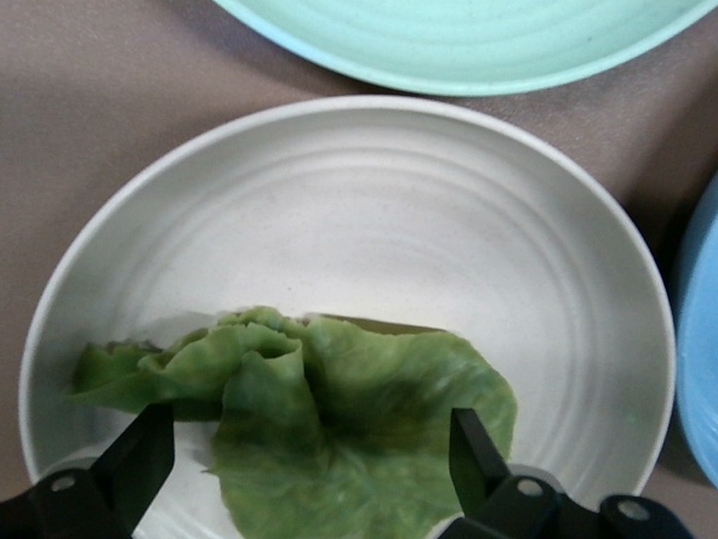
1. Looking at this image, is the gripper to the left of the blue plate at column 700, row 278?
yes
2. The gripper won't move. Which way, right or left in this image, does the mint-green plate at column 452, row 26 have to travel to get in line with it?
left
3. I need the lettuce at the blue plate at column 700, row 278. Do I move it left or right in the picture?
right
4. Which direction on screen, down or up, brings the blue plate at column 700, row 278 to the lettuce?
down
